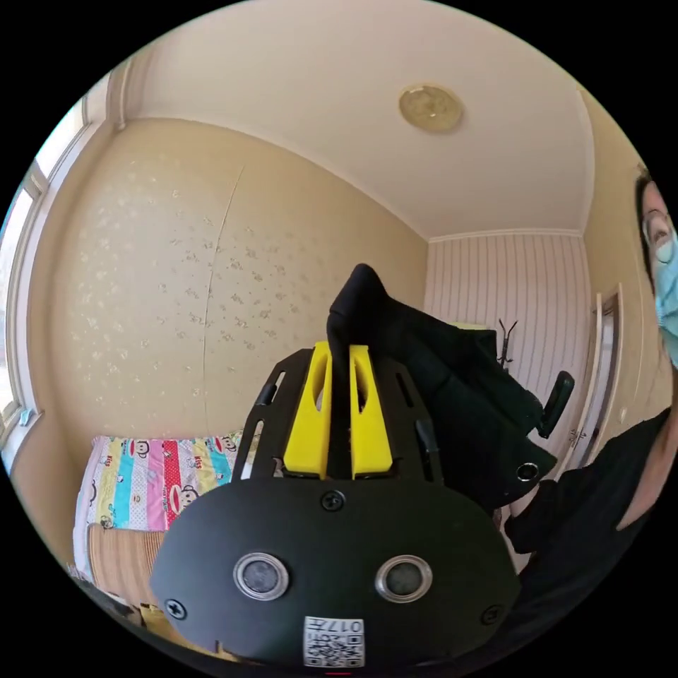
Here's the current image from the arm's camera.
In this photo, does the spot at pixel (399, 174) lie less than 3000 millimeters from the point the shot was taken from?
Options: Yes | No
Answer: Yes
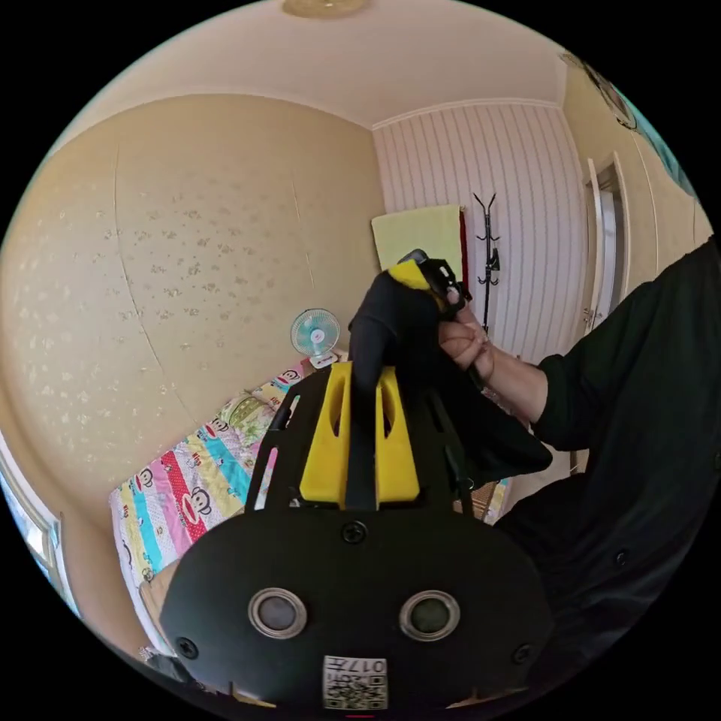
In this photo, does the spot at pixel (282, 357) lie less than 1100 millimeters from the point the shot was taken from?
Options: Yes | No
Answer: No
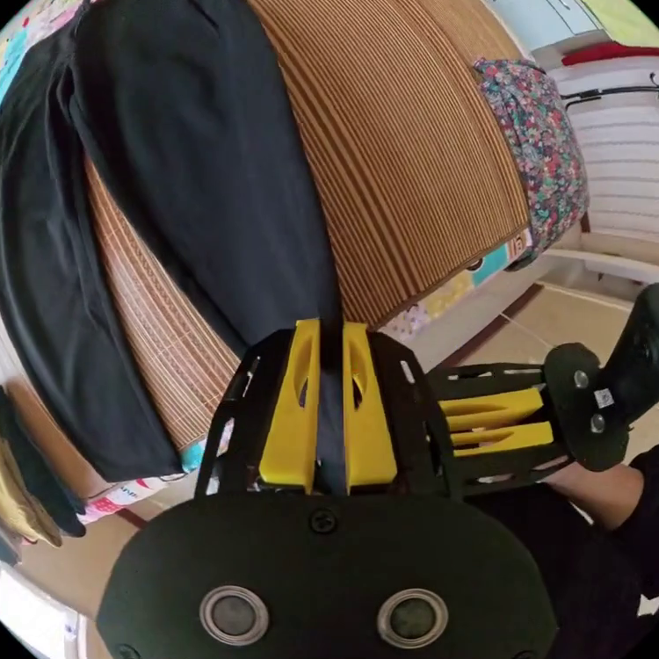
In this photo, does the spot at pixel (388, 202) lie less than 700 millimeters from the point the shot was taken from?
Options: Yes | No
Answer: Yes
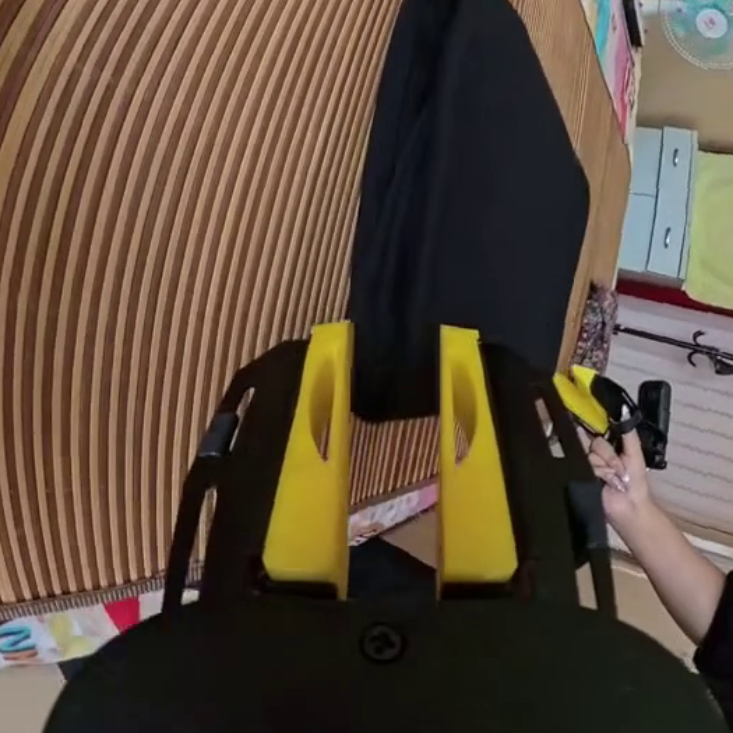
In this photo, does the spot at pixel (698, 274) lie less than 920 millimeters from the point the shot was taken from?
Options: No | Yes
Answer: No
